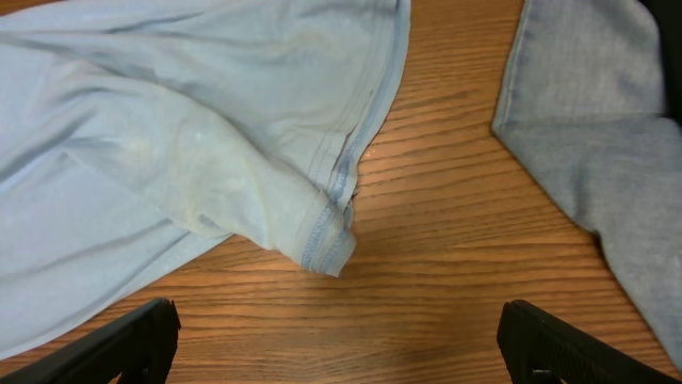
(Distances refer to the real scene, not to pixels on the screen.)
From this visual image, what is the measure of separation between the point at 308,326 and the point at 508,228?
0.559ft

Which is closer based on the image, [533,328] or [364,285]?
[533,328]

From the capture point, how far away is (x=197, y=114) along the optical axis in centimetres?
28.3

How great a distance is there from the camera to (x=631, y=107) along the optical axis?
252 millimetres

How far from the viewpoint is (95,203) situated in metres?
0.283

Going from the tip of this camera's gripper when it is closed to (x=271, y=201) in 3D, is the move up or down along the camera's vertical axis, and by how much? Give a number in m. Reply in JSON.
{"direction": "up", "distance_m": 0.026}

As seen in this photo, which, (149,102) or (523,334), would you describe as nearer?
(523,334)

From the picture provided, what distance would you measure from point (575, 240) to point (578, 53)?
5.59 inches

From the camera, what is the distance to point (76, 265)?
0.280 metres

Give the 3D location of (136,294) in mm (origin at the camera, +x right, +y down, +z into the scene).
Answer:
(-162, 84, 276)

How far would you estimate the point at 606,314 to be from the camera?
0.830ft

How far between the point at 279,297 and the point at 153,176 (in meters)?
0.142

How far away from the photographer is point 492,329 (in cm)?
25.8

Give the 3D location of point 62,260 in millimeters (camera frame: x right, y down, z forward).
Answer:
(-226, 58, 281)

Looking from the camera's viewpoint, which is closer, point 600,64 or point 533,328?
point 533,328

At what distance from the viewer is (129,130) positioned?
0.936ft

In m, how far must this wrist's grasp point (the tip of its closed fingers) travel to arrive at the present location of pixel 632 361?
0.063

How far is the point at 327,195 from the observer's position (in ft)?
0.892

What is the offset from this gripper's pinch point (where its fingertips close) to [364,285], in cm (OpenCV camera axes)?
(2.1, 3.8, 17.1)

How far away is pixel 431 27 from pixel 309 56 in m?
0.100

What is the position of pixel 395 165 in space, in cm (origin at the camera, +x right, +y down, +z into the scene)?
(4.5, -1.9, 27.0)

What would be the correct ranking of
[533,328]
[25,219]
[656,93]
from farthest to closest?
[25,219], [656,93], [533,328]

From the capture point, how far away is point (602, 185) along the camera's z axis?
24.1cm

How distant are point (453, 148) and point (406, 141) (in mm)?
37

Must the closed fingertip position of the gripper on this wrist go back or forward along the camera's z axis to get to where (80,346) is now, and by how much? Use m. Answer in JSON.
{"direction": "back", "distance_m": 0.030}

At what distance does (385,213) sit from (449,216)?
0.160ft

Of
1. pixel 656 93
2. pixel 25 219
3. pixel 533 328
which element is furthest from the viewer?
pixel 25 219
